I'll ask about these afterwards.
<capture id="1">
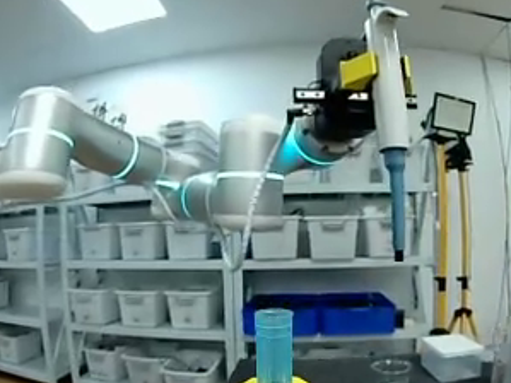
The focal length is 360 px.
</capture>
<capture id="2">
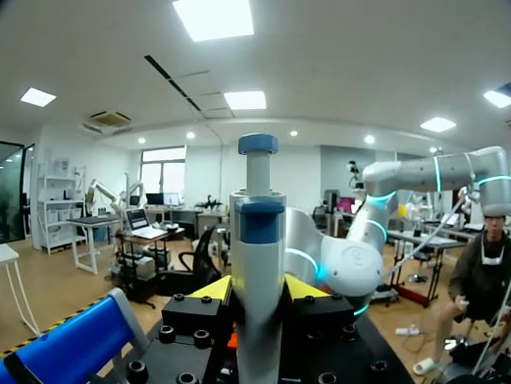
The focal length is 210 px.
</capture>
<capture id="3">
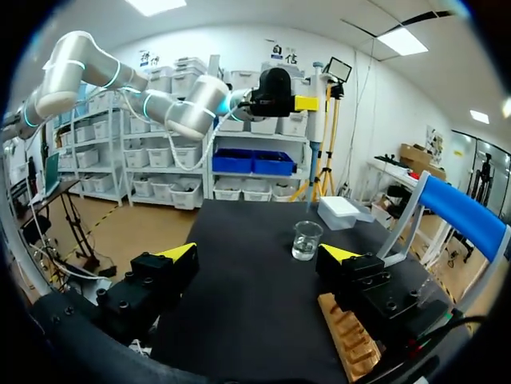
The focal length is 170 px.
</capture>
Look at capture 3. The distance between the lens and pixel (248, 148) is 2.25 meters.
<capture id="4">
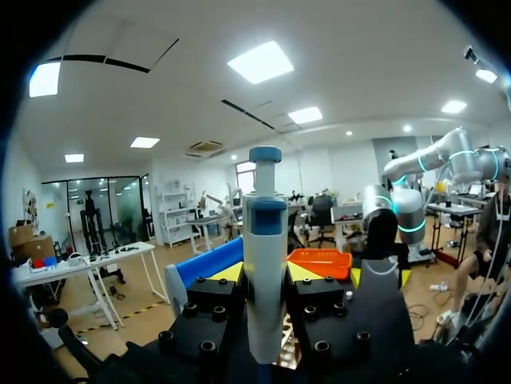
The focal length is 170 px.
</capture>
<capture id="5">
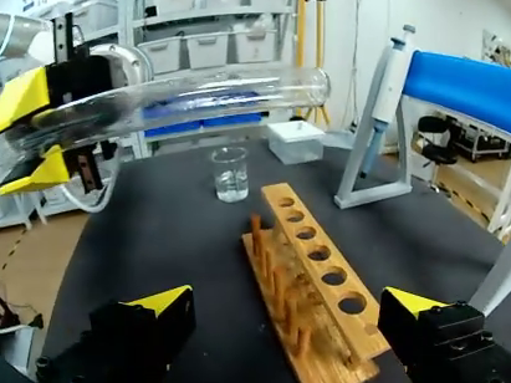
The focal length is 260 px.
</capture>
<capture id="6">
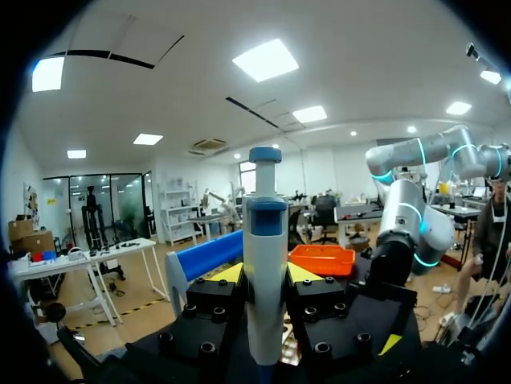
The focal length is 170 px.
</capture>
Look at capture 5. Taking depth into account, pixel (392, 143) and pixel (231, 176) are 2.88 meters apart.
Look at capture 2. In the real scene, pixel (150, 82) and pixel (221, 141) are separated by 3.12 meters, point to point.
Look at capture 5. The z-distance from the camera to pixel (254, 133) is 2.24 meters.
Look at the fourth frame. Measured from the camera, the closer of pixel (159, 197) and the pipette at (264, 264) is the pipette at (264, 264).
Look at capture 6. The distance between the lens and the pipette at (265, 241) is 0.08 meters.
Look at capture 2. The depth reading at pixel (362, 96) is 2.58 meters.
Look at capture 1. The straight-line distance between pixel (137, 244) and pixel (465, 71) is 2.85 meters.
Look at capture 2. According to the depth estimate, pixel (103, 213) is 2.75 meters from the camera.
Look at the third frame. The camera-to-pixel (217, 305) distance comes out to 0.25 meters.
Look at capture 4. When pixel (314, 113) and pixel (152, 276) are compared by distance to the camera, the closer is pixel (152, 276).
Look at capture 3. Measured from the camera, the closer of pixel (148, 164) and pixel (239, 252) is pixel (239, 252).
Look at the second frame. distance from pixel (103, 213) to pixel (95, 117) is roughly 1.85 meters
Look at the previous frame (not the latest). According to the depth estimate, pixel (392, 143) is 2.76 meters from the camera.
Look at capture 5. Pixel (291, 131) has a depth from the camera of 0.61 meters.
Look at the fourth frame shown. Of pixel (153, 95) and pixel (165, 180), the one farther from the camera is pixel (165, 180).
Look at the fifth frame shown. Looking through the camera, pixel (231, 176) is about 0.45 meters away.
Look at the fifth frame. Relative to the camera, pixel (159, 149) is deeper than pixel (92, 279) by 1.76 meters.
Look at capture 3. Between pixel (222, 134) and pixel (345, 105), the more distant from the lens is pixel (345, 105).
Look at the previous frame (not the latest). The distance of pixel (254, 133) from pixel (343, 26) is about 1.41 meters.
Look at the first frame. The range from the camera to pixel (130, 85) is 2.90 meters.
